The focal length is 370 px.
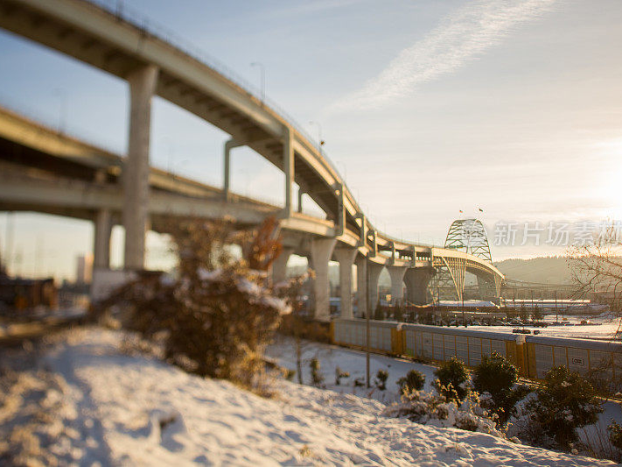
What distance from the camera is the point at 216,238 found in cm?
966

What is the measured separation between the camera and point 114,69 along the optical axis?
18156mm

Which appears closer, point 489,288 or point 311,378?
point 489,288

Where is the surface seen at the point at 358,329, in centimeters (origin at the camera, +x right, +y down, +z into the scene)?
(367, 745, 2870)

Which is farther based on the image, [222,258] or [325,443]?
[222,258]

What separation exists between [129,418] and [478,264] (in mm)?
31055

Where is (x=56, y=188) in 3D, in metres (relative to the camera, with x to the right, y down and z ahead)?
(-7.59, -1.33, 10.80)

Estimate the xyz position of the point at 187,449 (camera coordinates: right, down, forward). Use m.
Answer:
(-1.56, 2.72, 4.61)

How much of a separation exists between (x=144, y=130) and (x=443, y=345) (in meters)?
17.3

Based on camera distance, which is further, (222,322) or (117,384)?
(222,322)

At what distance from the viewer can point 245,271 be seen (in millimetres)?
9497

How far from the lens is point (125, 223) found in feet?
52.6

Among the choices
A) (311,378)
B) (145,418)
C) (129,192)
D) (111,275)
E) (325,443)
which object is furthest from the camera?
(311,378)

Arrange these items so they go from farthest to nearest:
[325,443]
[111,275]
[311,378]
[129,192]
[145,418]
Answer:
1. [311,378]
2. [129,192]
3. [111,275]
4. [325,443]
5. [145,418]

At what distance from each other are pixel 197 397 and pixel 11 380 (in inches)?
118

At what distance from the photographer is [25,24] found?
1436 cm

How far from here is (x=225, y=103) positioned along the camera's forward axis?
24.8m

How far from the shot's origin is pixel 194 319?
8.77m

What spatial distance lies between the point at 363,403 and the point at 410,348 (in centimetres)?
851

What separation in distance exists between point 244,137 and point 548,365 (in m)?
26.9

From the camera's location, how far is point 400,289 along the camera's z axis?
66832mm

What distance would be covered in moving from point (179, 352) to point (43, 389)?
4.42 meters

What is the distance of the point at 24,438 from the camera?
11.0ft
